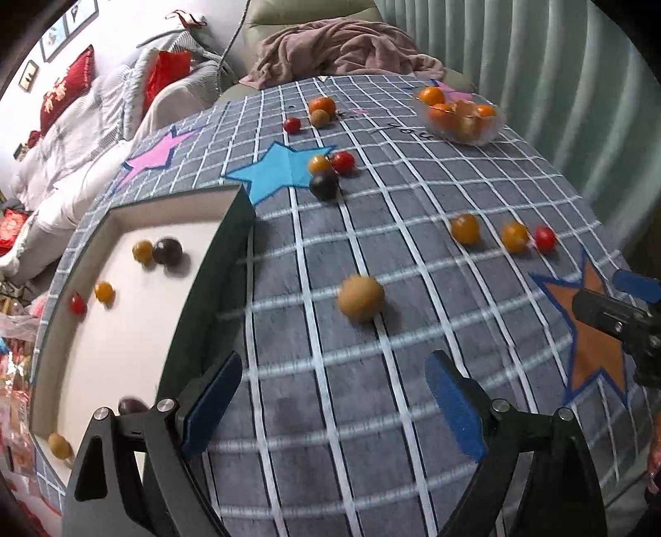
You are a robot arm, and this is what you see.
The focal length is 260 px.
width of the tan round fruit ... 2.6cm.
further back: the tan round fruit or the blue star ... The blue star.
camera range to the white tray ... 17.2cm.
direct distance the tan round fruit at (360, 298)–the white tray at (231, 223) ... 10.8cm.
